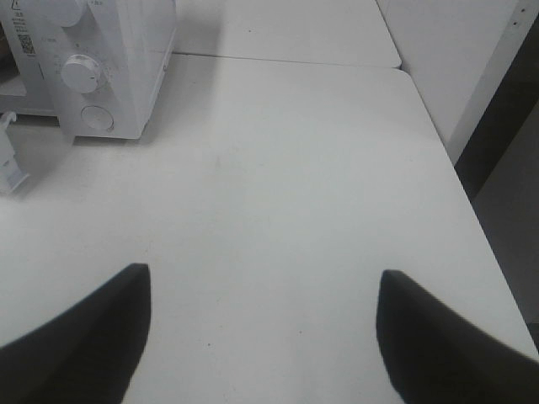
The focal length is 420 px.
How far does the hand have to reach forward to get level with the microwave near 82,62? (in centimetres) A rough figure will do. -> 35 cm
In the tool frame, what's the up-or-down component of the offset to the microwave near 82,62 from the tool axis? (in centimetres) A rough figure will do. -> Up 4 cm
